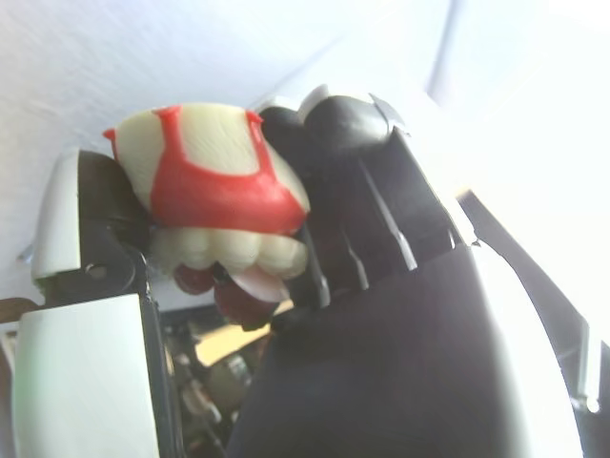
Query: Would you say the point at x=65, y=58 sits under 7 centimetres away from the camera?
a: No
b: Yes
Result: a
Query: how far apart the point at x=65, y=58 and the point at x=585, y=405
a: 70.1 centimetres
b: 124.8 centimetres
c: 39.4 centimetres
Result: a
Query: Compare the point at x=10, y=143 with the point at x=585, y=405: which one is closer to the camera?
a: the point at x=585, y=405
b: the point at x=10, y=143
Result: b
Query: Depth ordering question: the point at x=11, y=206 in front of the point at x=9, y=294 relative to the camera?
a: Yes
b: No
Result: a
Query: If you measured straight from the point at x=7, y=187 to the point at x=374, y=87 with a ruler, what would you get?
a: 9.6 centimetres
b: 27.6 centimetres
c: 16.3 centimetres
d: 5.7 centimetres
Result: b
